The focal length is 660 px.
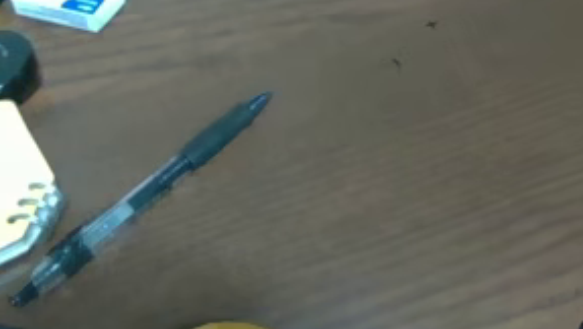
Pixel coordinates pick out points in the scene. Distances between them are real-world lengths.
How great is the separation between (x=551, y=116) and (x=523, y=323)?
0.112 meters

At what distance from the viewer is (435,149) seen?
0.300 meters

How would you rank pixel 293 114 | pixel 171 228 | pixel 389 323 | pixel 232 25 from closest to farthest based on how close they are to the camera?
pixel 389 323
pixel 171 228
pixel 293 114
pixel 232 25

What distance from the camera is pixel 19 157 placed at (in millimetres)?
273

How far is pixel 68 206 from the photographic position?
0.900 ft

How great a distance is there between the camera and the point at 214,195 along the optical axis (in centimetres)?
28.1

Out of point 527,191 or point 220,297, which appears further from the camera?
point 527,191

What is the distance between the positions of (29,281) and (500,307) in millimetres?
175

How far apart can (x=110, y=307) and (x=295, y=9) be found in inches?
7.75

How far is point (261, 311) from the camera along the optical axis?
0.247 meters

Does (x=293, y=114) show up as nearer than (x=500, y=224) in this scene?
No

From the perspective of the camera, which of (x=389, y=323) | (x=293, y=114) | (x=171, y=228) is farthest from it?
(x=293, y=114)

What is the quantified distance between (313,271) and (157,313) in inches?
2.41

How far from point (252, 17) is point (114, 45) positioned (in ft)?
0.251

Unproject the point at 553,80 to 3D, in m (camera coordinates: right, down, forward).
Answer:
(0.129, -0.042, 0.332)

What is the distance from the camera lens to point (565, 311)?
9.87 inches

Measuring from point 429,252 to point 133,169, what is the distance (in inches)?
5.12

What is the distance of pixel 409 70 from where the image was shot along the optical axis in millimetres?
334

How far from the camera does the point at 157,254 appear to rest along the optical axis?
0.261 meters

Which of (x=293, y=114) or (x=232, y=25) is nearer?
(x=293, y=114)

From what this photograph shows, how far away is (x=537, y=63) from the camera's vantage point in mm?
340

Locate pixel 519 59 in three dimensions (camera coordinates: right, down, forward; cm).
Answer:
(11.6, -5.4, 34.0)

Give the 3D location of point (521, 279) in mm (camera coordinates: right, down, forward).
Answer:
(87, 43, 259)
